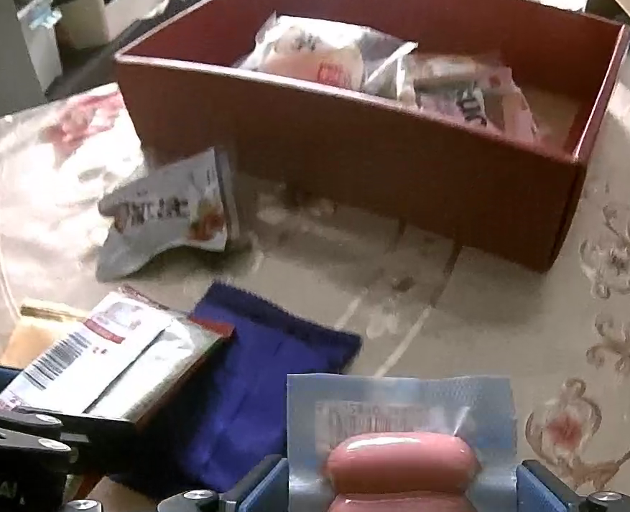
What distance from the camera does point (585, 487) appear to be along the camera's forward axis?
6.75 inches

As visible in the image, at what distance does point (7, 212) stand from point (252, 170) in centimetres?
18.0

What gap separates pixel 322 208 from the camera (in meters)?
0.29

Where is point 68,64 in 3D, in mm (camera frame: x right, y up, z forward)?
(-453, 357, 861)

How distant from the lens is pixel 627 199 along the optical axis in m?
0.27

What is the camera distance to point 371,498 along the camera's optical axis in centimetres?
12.2

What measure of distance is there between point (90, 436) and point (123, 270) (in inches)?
5.86

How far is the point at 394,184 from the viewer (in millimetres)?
258

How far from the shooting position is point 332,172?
0.909 feet

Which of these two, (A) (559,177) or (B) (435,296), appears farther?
(B) (435,296)

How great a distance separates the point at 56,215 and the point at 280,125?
159 millimetres

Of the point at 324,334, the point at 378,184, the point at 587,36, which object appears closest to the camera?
the point at 324,334

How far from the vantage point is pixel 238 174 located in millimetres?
316

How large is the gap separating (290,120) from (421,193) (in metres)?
0.07

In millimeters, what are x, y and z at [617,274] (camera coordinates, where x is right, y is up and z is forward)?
(149, -5, 237)

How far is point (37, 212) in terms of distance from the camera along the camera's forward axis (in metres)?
0.32

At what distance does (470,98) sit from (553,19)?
118 millimetres

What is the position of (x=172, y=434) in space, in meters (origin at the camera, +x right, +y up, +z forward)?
(-0.059, -0.068, 0.200)

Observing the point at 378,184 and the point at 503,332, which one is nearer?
the point at 503,332

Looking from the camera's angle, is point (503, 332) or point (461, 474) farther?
point (503, 332)

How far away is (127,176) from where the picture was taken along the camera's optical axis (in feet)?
1.09

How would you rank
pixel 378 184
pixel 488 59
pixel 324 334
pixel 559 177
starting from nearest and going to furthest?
1. pixel 559 177
2. pixel 324 334
3. pixel 378 184
4. pixel 488 59

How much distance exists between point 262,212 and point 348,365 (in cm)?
10.8
